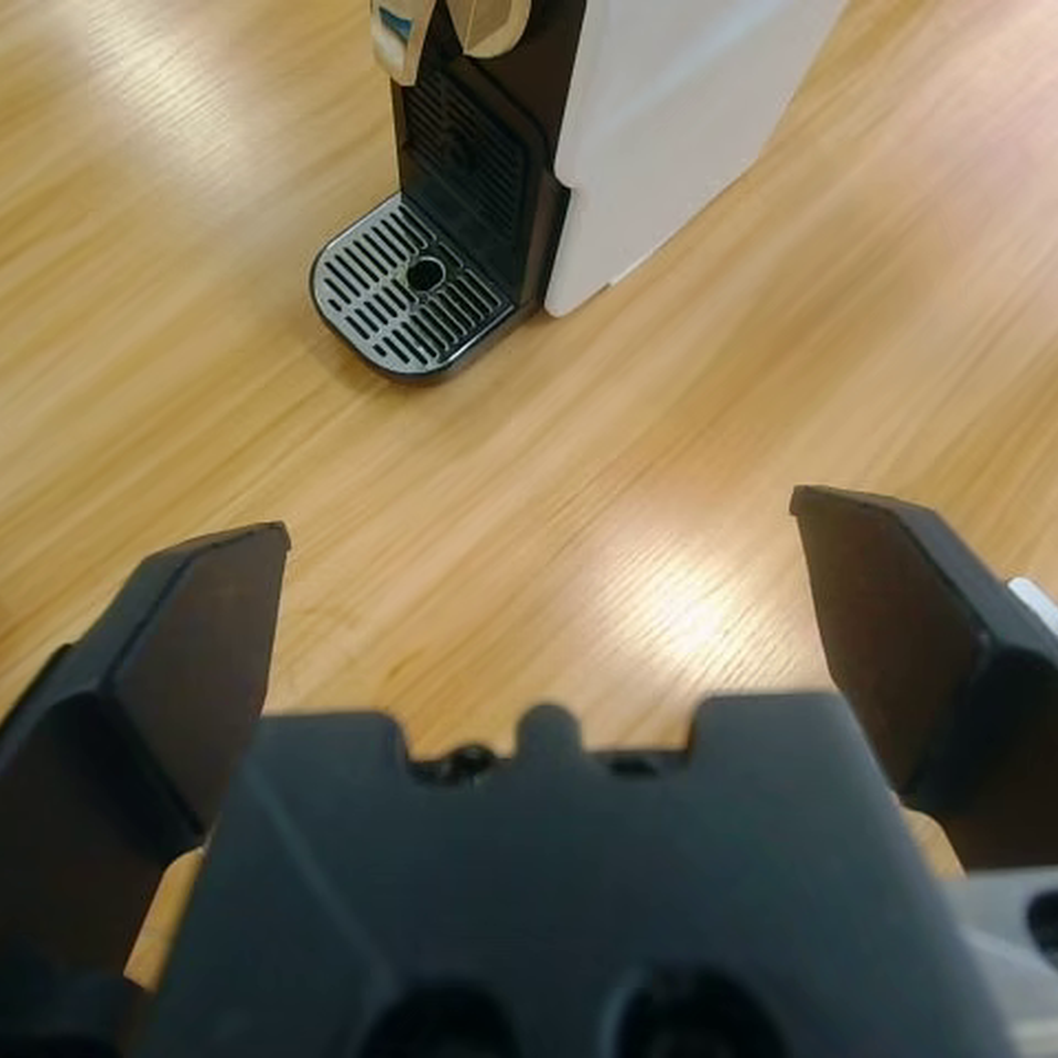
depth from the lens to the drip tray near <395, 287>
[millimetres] That's 313 mm.
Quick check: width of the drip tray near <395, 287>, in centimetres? About 8.3 cm.
